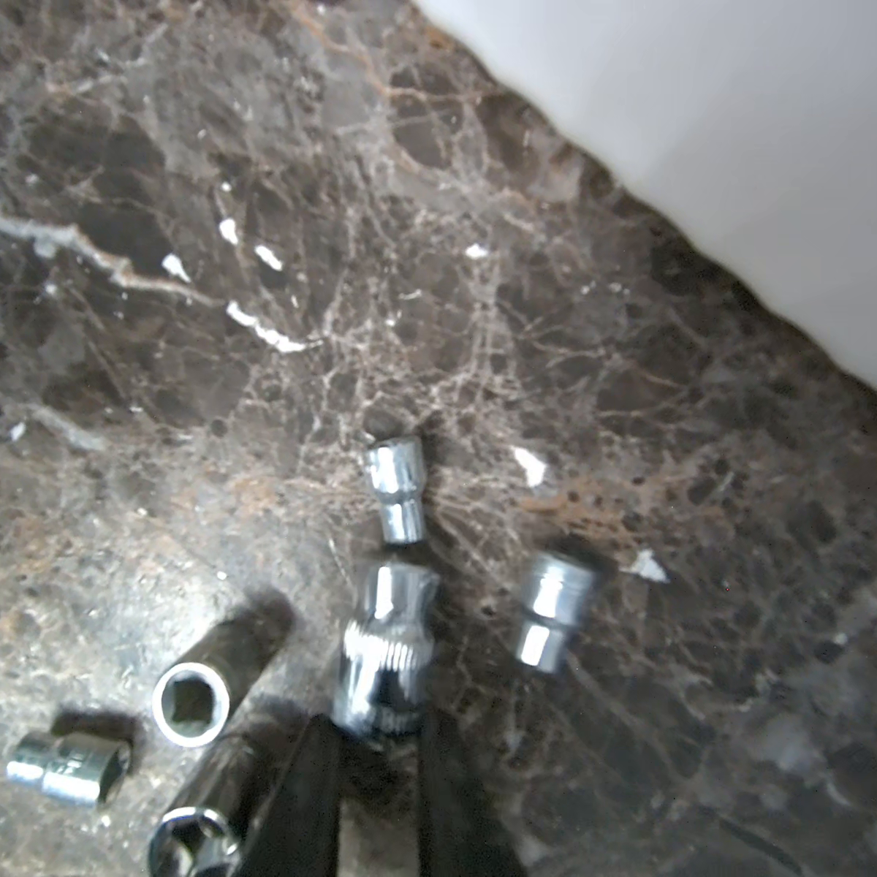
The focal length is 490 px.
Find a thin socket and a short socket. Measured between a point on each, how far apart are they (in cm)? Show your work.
Thin socket: at (563, 579), depth ~ 9.2 cm
Short socket: at (397, 458), depth ~ 8.7 cm
Gap across the image ~ 3.8 cm
Depth gap = 9.2 - 8.7 = 0.5 cm
Total distance = sqrt(gap across the image**2 + depth gap**2) = sqrt(3.8**2 + 0.5**2) = 3.8 cm
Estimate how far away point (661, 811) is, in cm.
9.3
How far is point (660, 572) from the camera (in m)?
0.094
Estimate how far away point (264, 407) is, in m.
0.099
